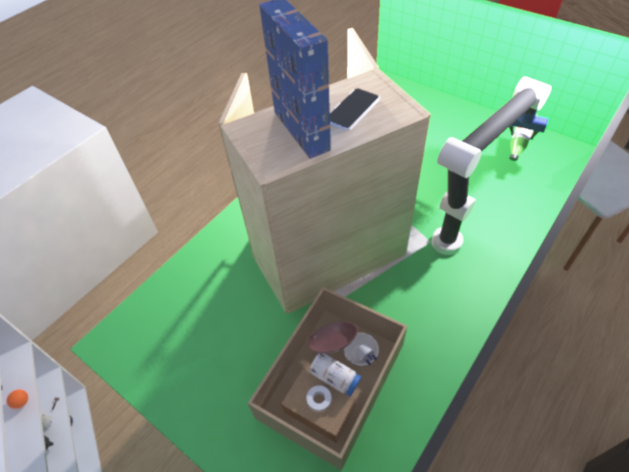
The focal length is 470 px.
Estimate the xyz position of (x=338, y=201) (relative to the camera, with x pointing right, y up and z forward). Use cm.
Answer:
(6.0, 8.5, 117.5)

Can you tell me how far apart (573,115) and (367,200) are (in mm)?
1080

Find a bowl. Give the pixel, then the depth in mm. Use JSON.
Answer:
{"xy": [332, 337], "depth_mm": 1296}

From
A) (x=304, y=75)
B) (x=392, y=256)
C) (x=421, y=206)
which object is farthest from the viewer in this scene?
(x=421, y=206)

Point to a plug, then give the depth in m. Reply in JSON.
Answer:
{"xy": [365, 353], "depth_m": 1.283}

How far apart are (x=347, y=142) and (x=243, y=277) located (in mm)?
653

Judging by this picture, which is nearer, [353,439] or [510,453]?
[353,439]

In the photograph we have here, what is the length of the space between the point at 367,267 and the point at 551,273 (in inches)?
58.07

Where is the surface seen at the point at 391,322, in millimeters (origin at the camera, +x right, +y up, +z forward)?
(209, -234, 1287)

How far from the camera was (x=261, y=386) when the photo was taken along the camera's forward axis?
1188 millimetres

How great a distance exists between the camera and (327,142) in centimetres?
103.5

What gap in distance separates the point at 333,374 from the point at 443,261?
0.569 m

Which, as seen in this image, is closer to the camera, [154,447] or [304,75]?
[304,75]

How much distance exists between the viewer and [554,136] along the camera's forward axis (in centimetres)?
187.6

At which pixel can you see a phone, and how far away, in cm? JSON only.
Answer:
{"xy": [353, 109], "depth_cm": 113.5}

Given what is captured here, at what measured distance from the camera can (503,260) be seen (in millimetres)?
1528

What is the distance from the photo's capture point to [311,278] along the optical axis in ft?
4.491

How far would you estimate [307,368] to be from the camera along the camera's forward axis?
4.374ft

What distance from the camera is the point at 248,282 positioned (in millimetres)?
1524

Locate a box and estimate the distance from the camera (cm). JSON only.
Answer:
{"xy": [312, 419], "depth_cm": 118.3}

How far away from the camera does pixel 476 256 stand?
1542mm
